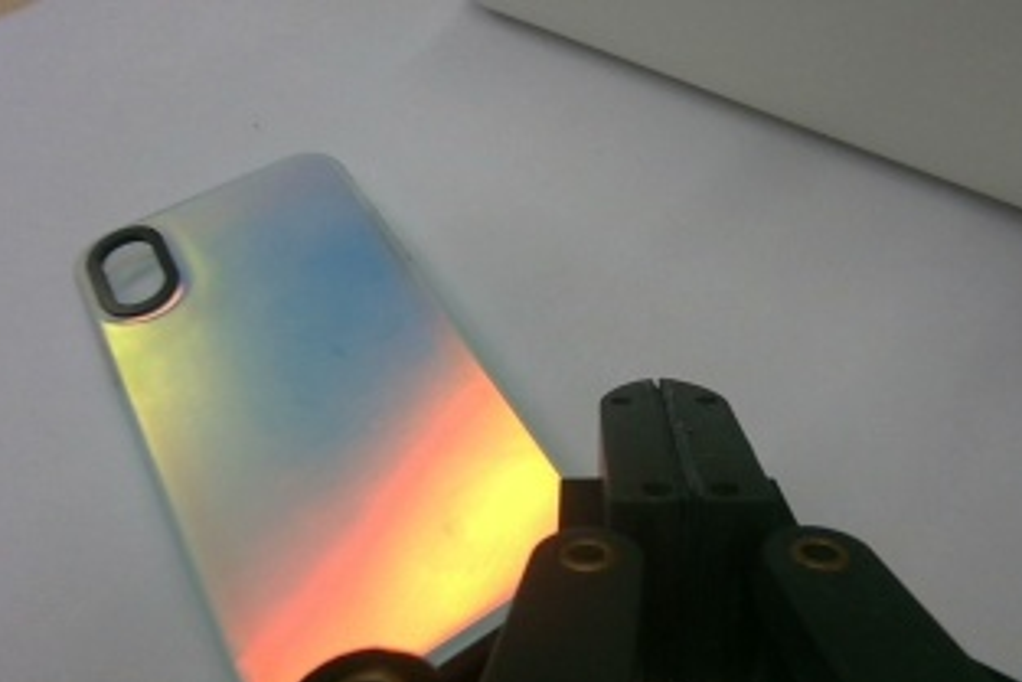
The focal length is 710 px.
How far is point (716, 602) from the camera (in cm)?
7.9
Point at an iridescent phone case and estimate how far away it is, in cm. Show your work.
Position in the image: (357, 478)
Opposite edges: (163, 493), (475, 359)
Apparent span = √((475 - 163)² + (493 - 359)²) = 340 px
Actual span ≈ 7.7 cm
Depth = focal length × actual span / apparent span = 710 × 7.7 / 340 = 16.1 cm
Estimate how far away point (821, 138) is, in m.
0.225
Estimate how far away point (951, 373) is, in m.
0.178
